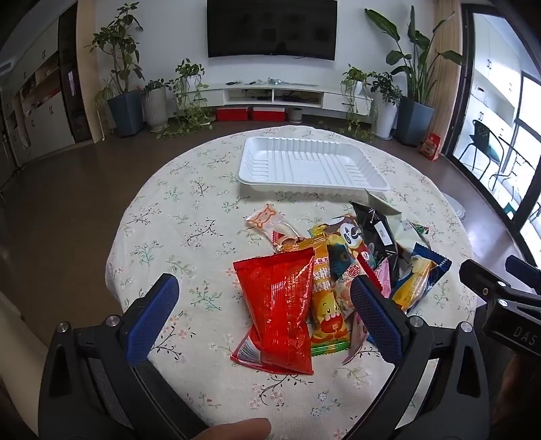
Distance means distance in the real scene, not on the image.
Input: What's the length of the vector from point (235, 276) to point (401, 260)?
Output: 225mm
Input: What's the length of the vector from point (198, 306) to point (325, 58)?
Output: 2313mm
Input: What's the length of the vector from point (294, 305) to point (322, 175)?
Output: 308mm
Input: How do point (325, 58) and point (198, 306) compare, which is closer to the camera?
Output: Point (198, 306)
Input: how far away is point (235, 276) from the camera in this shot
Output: 250mm
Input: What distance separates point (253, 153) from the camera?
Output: 473mm
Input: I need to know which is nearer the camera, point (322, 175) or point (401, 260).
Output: Point (401, 260)
